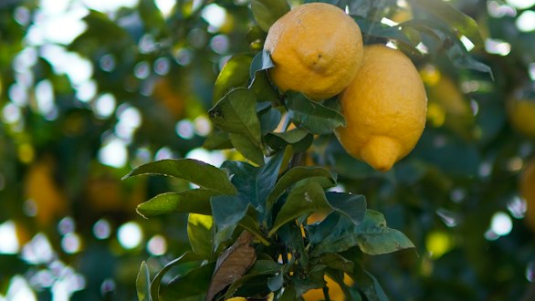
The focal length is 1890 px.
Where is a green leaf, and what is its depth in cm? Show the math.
Position in the image: (188, 173)
Opposite edges: (131, 169), (233, 184)
Size in pixels = sqrt((233 - 131)^2 + (184 - 169)^2) = 103 px
Physical size ≈ 5.9 cm
Depth = focal length * physical size / size in pixels = 1890 * 5.9 / 103 = 108.3 cm
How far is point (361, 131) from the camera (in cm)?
116.1
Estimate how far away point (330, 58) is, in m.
1.10
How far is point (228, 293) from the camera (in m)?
1.09
